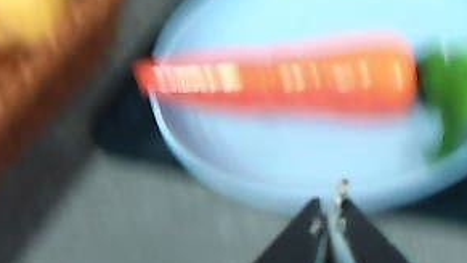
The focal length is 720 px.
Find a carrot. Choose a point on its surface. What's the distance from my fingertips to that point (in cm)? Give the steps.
Where the fingertips would meet: pixel (334, 251), depth: about 12.3 cm
Carrot: pixel (286, 79), depth: about 35.2 cm
Ahead = object depth - fingertip depth = 35.2 - 12.3 = 22.9 cm
Right of the fingertips: about -2.2 cm
Down from the fingertips: about -2.9 cm
Distance = sqrt(ahead^2 + right^2 + down^2) = sqrt(22.9^2 + (-2.2)^2 + (-2.9)^2) = 23.2 cm
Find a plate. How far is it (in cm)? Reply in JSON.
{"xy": [199, 10], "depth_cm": 42.0}
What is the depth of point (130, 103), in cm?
41.2
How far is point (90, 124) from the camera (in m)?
0.41
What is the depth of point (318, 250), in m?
0.11
